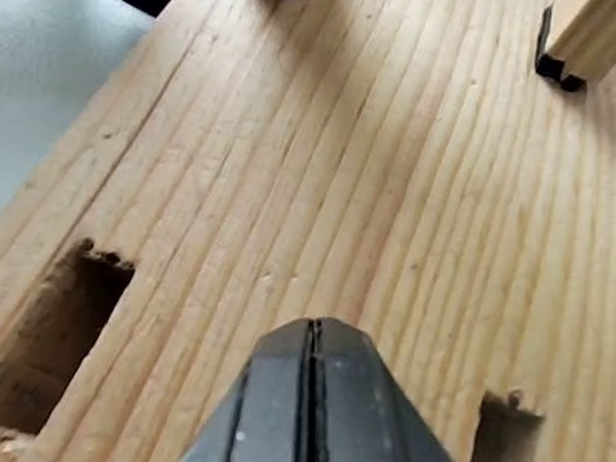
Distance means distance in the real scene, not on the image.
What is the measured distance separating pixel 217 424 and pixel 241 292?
37 millimetres

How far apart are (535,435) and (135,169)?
0.351 ft

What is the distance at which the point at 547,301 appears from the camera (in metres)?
0.106

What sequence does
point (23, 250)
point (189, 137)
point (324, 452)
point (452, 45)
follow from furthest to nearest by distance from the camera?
point (452, 45), point (189, 137), point (23, 250), point (324, 452)

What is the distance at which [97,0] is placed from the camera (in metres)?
0.179

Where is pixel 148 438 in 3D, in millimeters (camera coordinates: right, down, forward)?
(-29, 38, 82)

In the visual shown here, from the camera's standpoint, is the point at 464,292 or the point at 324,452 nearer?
the point at 324,452

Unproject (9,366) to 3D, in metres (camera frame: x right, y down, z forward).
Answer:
(-0.057, 0.026, 0.088)

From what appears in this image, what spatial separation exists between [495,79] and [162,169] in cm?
9.9

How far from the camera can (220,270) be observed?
0.102 m

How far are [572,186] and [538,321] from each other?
0.042 metres

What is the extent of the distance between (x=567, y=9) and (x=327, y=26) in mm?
70

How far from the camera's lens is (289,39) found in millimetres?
144

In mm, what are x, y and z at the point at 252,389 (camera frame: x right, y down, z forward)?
(-9, 25, 73)

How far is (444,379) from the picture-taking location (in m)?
0.095

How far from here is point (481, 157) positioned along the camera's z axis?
12.7 cm

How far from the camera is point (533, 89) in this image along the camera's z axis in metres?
0.144

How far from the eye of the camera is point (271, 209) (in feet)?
0.370

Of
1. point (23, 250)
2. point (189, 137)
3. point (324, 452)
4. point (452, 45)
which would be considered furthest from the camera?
point (452, 45)

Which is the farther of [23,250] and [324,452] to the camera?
[23,250]

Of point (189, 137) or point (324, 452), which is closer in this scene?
point (324, 452)

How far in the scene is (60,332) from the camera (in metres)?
0.098

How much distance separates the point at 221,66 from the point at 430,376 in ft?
0.321
